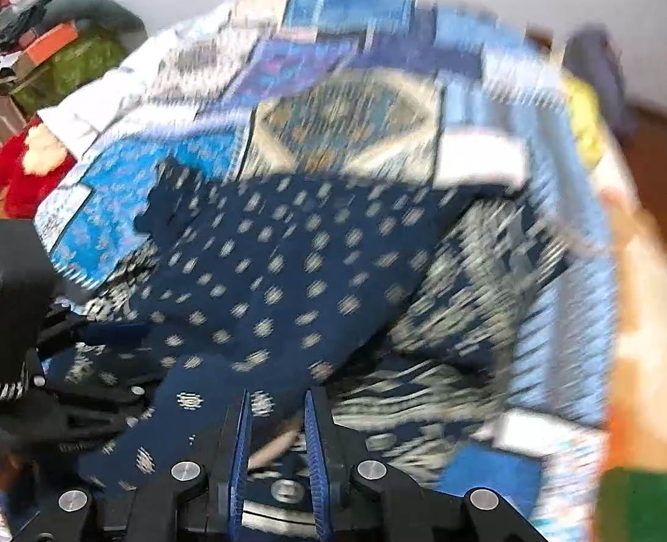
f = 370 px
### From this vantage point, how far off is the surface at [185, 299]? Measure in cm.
About 29.8cm.

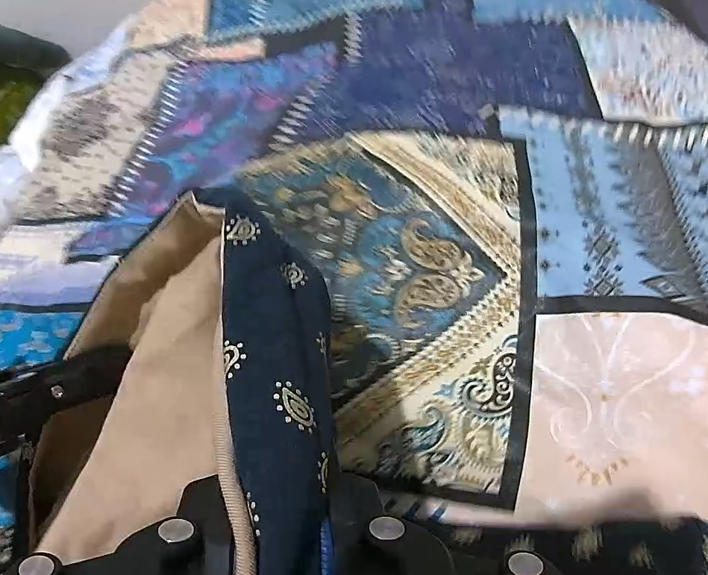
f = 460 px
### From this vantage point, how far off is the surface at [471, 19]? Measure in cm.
About 35.3cm.

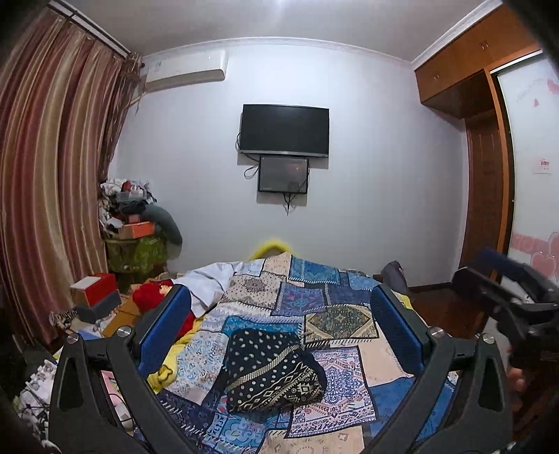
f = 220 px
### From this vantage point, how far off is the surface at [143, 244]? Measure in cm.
About 144.3cm.

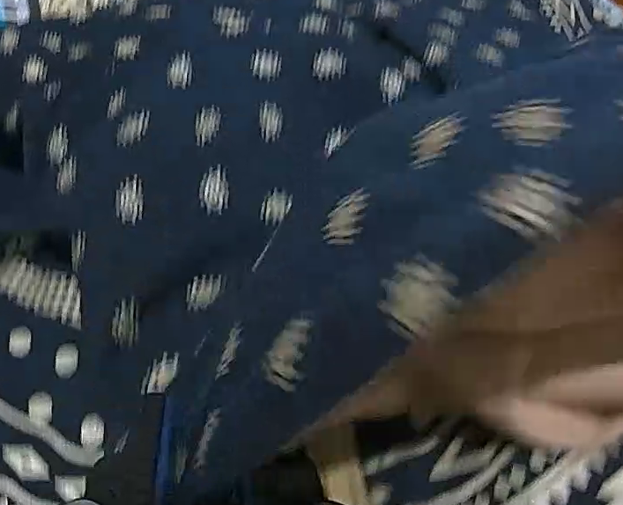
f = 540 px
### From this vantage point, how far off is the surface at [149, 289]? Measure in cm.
About 16.1cm.

